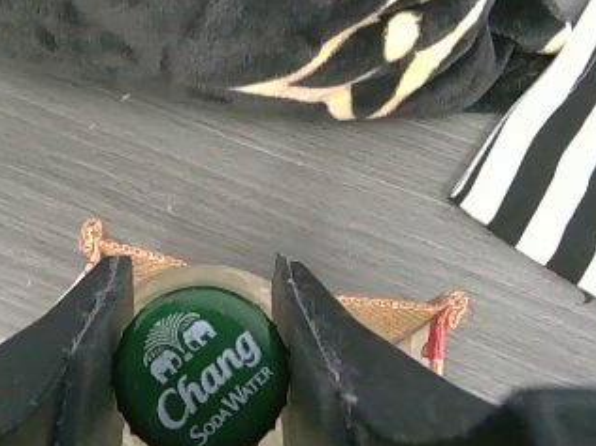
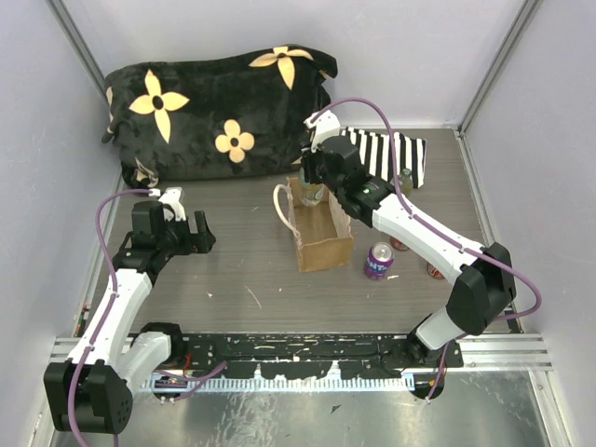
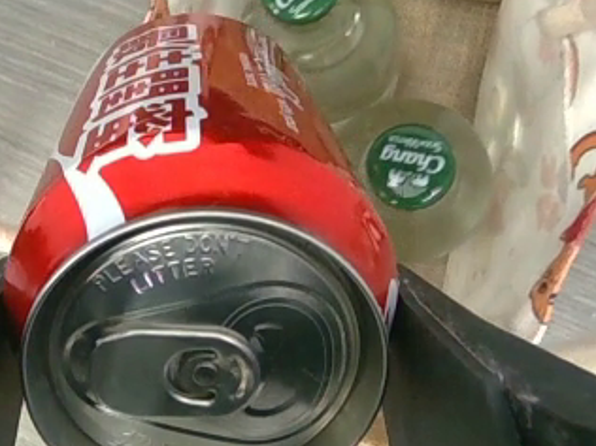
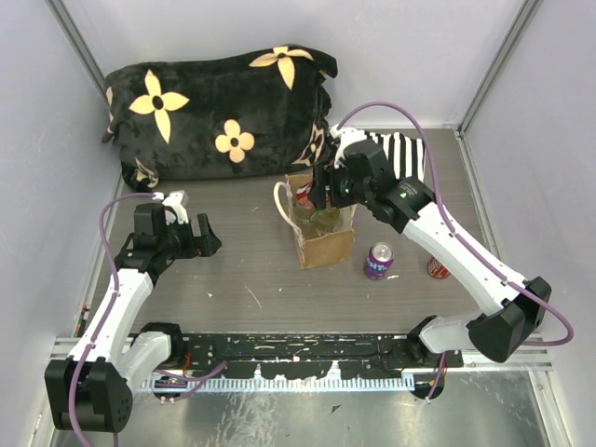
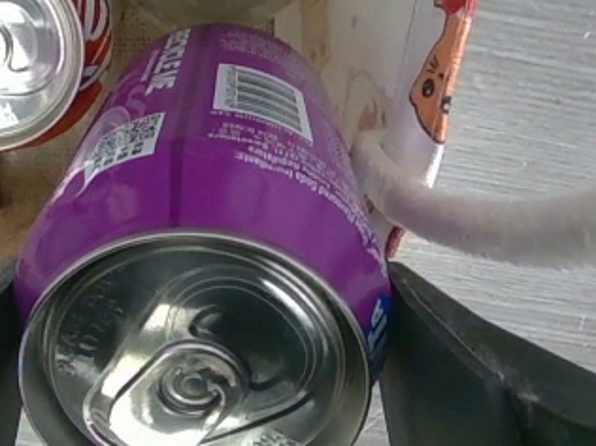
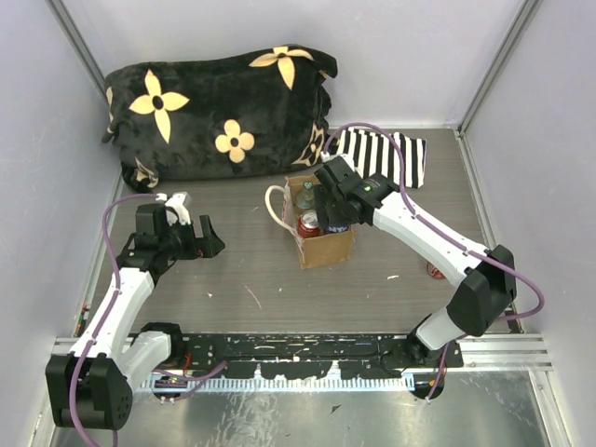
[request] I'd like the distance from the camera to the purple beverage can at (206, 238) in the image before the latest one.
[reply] 4.2 inches
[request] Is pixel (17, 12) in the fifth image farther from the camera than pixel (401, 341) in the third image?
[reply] Yes
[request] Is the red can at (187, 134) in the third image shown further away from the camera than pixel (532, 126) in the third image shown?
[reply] No
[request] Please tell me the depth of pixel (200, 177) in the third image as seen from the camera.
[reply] 4.2 inches
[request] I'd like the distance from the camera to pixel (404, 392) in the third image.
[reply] 5.0 inches
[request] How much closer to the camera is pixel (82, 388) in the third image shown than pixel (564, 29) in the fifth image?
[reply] 7.6 inches
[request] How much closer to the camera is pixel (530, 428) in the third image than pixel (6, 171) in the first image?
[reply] 13.1 inches
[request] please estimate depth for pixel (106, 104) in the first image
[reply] 17.0 inches
